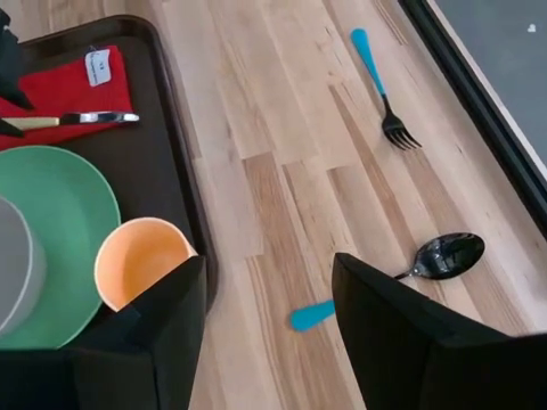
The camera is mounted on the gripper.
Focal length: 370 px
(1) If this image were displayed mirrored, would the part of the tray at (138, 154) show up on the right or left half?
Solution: right
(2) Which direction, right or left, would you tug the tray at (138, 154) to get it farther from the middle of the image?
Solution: left
